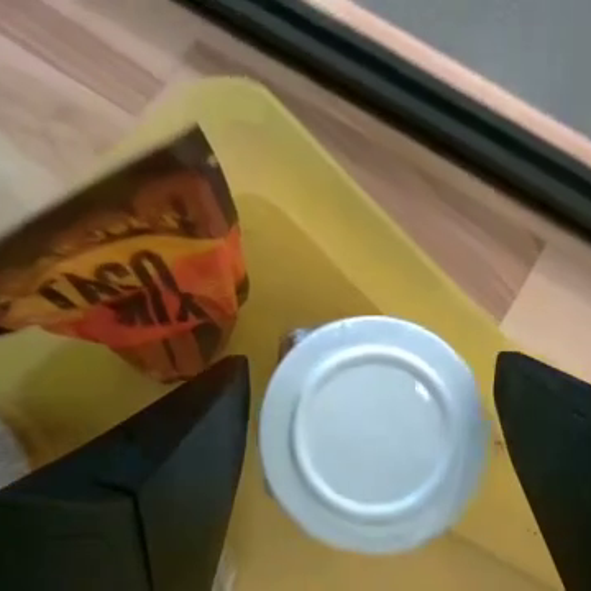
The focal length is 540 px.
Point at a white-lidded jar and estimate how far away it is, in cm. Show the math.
Position in the image: (373, 430)
Edges: (357, 550), (390, 317)
Size in the image = √((390 − 357)² + (550 − 317)²) = 235 px
Actual size ≈ 4.5 cm
Distance = focal length × actual size ÷ size in the image = 540 × 4.5 ÷ 235 = 10.3 cm
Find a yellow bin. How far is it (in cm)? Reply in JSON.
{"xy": [304, 230], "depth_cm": 22.0}
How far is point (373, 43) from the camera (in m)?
0.216
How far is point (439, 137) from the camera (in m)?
0.217
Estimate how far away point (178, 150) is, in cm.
9.8
